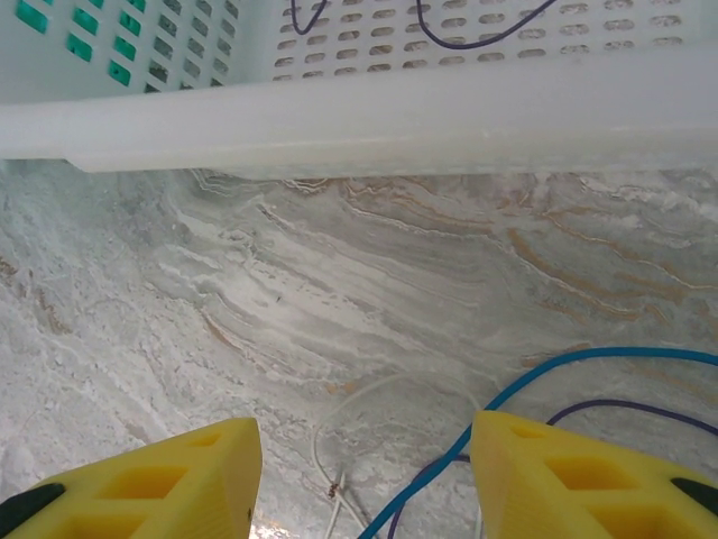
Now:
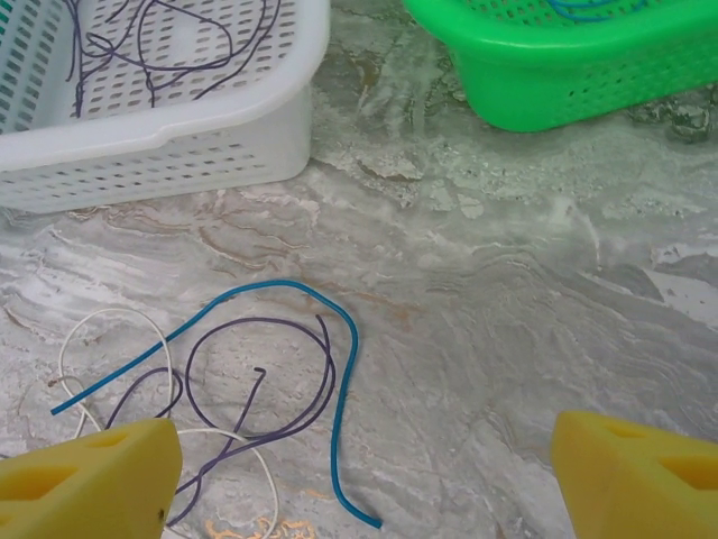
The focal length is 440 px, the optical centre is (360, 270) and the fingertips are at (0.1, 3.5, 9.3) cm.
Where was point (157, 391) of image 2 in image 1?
[456, 491]
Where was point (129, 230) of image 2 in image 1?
[385, 219]
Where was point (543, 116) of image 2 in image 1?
out of view
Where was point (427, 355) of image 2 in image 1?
out of view
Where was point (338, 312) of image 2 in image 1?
out of view
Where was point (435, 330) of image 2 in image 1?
out of view
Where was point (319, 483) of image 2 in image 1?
out of view
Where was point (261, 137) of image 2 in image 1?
out of view
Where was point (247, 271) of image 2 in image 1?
[605, 316]
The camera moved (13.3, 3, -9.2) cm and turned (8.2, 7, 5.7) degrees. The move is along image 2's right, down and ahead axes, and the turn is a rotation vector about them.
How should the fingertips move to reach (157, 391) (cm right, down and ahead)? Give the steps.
Match in image 1: (456, 491)
Lens distortion: small
With the camera's turn undone = (456, 491) rotated by (-8.2, -7, -5.7) degrees = (433, 561)
Shift in x = 433 - 157 = 276 px
Pixels from centre = 433 - 360 = 73 px
Depth = (focal length × move right - pixels from centre × move ahead) / shift = (440 × 13.3 - 73 × (-9.2)) / 276 = (5852 - (-671.6)) / 276 = 6523.6 / 276 = 23.6 cm
Right of the camera ≈ -11.0 cm
Down from the camera ≈ 6.6 cm
Offset = (right, down, depth) - fingertips = (-11.0, 6.6, 23.6) - (0.1, 3.5, 9.3) = (-11.1, 3.1, 14.3) cm
Between the fingers? no
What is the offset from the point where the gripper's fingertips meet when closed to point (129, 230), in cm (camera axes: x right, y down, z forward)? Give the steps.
Match in image 1: (385, 219)
Lens distortion: small
With the camera's turn undone = (385, 219) rotated by (-8.2, -7, -5.7) degrees = (329, 283)
Shift in x = 329 - 129 = 200 px
Pixels from centre = 329 - 360 = -31 px
Depth = (focal length × move right - pixels from centre × move ahead) / shift = (440 × 13.3 - (-31) × (-9.2)) / 200 = (5852 - 285.2) / 200 = 5566.8 / 200 = 27.8 cm
Right of the camera = (x - centre x) × depth / focal length = (129 - 360) × 27.8 / 440 = -14.6 cm
Down from the camera = (y - centre y) × depth / focal length = (230 - 270) × 27.8 / 440 = -2.5 cm
Offset = (right, down, depth) - fingertips = (-14.6, -2.5, 27.8) - (0.1, 3.5, 9.3) = (-14.7, -6.0, 18.5) cm
Between the fingers? no
